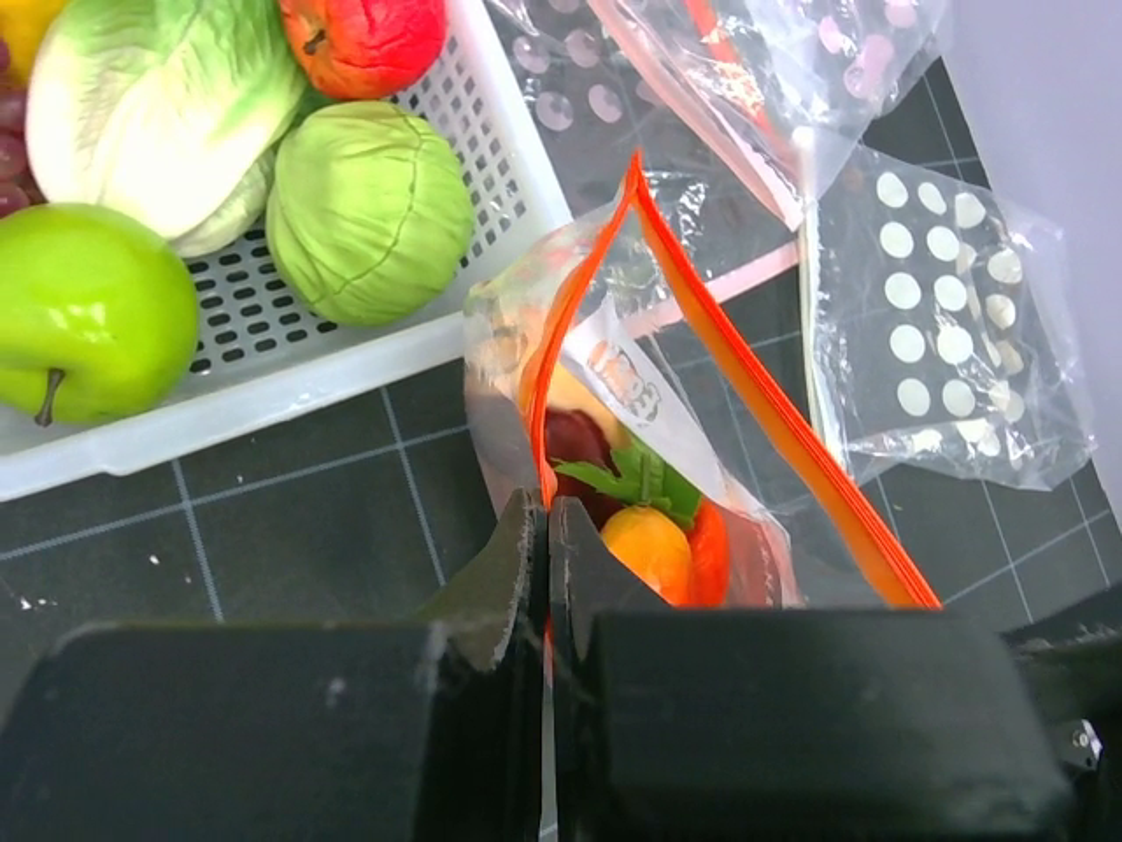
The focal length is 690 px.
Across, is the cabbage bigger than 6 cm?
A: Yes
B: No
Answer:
A
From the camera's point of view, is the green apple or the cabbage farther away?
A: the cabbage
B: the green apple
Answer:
A
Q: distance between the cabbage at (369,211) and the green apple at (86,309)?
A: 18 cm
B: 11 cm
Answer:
B
